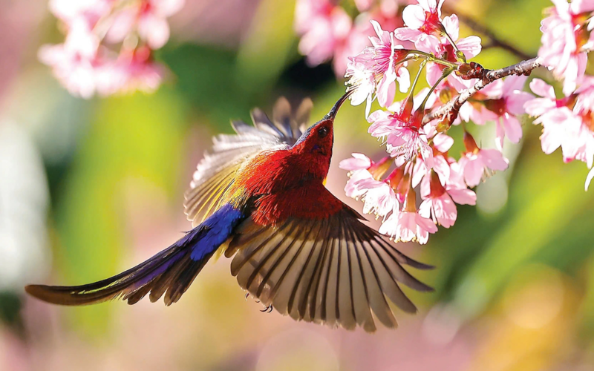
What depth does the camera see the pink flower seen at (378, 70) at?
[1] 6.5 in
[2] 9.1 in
[2] 9.1 in
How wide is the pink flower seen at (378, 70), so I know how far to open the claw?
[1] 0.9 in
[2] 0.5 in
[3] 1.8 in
[1] 0.9 in
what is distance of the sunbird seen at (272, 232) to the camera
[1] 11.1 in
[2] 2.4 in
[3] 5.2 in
[1] 11.1 in
